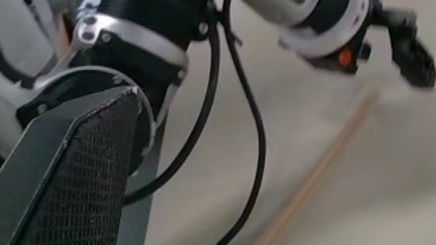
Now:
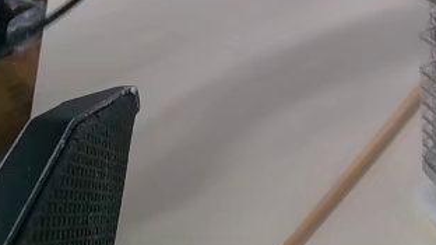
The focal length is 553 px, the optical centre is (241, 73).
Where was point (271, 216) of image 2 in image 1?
out of view
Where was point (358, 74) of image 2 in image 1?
out of view
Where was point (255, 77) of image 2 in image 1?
[391, 114]
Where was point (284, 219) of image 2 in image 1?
out of view
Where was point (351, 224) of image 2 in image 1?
out of view
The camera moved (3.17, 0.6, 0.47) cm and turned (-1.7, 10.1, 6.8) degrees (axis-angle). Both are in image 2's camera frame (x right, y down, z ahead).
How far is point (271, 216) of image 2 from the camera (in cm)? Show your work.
In image 1: out of view, so can't triangulate
Depth ≈ 32.8 cm
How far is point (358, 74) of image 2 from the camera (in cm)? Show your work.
In image 1: out of view, so can't triangulate
Depth ≈ 41.7 cm
